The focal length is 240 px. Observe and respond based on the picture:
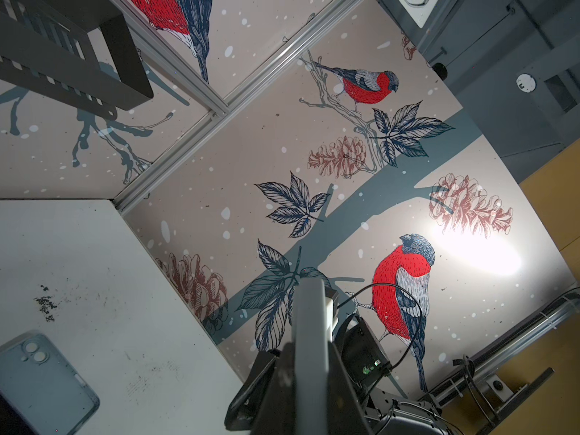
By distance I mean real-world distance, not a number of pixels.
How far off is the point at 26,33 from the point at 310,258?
0.640 metres

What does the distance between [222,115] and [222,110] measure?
2.9 centimetres

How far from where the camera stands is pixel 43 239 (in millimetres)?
524

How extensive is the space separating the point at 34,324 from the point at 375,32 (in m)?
0.949

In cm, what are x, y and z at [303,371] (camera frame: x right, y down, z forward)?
(0.4, 4.1, 7.1)

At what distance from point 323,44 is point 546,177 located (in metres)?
1.448

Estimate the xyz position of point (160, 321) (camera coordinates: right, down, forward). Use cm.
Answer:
(-31.3, 23.7, 63.0)

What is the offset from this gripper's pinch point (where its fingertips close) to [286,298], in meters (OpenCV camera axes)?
(-0.013, 0.181, 0.655)

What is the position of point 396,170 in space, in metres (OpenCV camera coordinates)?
(0.302, -0.123, 0.667)

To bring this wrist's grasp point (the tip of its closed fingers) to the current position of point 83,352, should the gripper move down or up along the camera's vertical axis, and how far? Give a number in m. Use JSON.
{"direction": "down", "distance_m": 0.172}

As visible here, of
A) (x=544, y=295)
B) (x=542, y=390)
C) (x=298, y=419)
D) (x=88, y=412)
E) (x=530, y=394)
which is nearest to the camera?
(x=298, y=419)

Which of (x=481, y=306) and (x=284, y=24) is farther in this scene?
(x=481, y=306)

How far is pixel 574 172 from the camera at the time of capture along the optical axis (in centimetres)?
110.2

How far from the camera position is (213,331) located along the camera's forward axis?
0.802 meters

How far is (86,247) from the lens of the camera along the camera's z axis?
59.1cm

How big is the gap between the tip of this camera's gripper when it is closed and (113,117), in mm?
375

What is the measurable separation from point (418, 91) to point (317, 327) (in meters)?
0.756

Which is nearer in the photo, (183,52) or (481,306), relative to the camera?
(183,52)

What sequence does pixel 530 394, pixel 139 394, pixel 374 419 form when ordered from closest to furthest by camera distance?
pixel 374 419 < pixel 139 394 < pixel 530 394

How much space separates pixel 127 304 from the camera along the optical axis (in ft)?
1.921

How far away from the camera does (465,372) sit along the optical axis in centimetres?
65.1

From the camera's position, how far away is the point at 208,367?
66.4 centimetres

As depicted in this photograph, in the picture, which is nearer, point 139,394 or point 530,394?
point 139,394

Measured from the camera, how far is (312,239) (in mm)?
722

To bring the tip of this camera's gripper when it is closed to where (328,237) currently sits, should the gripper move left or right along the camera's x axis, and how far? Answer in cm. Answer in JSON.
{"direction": "right", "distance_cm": 10.9}

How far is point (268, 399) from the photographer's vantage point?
6.8 centimetres

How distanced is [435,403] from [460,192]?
1.895ft
